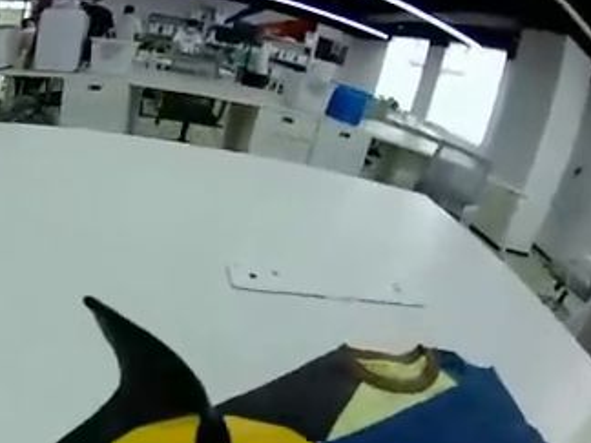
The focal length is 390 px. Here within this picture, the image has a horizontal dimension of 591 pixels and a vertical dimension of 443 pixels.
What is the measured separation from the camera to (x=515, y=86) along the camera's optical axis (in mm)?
4048

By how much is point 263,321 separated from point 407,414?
184 mm

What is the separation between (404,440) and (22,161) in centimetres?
75.1

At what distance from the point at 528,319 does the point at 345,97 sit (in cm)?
223.2

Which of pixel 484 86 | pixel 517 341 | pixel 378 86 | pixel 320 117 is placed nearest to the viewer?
pixel 517 341

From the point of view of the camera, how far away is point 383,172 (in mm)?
3488

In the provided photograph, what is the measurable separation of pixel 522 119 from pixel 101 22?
189.66 inches

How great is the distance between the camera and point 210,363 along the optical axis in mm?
324

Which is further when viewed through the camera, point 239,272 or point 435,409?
point 239,272

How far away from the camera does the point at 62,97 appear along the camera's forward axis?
1843 mm

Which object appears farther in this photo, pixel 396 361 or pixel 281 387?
pixel 396 361

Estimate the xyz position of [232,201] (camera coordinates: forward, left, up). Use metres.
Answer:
(0.686, 0.112, 0.037)

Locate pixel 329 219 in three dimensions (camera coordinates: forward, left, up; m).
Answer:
(0.747, -0.066, 0.004)

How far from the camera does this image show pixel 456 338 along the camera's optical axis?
0.503 metres

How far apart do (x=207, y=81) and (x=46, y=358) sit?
292.7 centimetres

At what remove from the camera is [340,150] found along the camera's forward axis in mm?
2551

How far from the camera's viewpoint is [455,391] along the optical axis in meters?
0.386

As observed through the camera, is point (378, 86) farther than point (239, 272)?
Yes

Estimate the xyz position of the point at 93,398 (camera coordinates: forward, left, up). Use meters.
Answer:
(0.242, 0.150, -0.136)

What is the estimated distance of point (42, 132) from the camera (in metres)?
0.774

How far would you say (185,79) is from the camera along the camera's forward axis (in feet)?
8.449

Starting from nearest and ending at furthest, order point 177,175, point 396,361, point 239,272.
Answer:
point 396,361 < point 239,272 < point 177,175

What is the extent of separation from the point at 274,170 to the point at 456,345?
0.613 m
